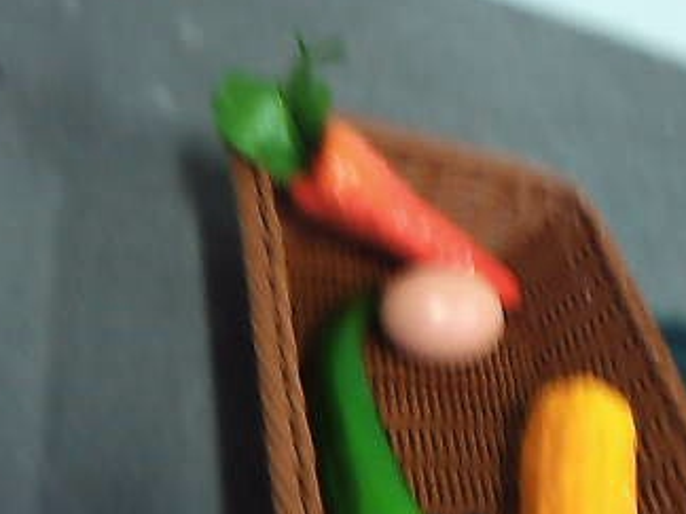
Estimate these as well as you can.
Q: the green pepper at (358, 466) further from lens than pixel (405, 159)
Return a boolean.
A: False
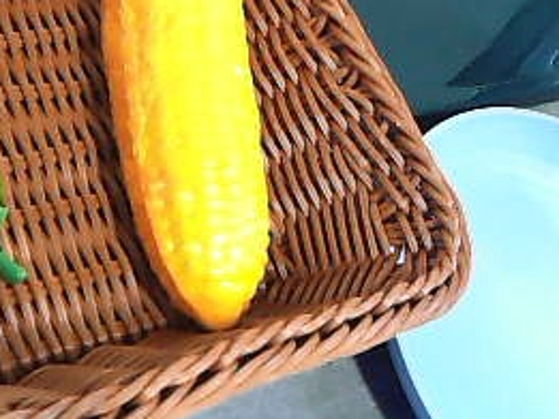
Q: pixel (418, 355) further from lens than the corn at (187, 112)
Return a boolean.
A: True
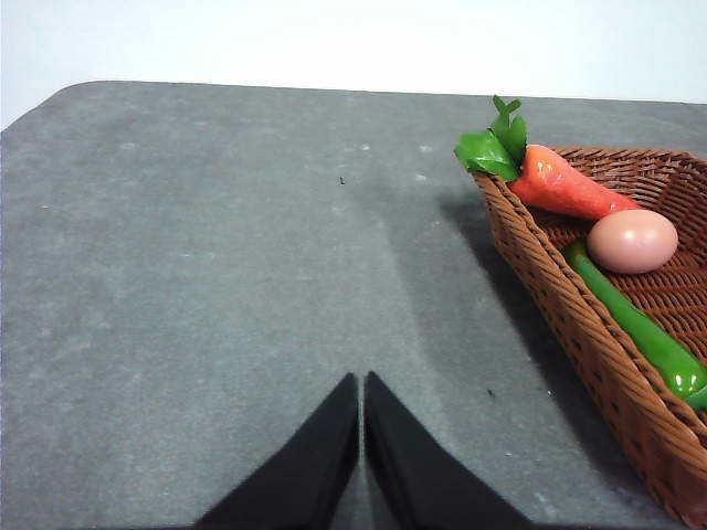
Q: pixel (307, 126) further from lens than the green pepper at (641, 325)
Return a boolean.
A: True
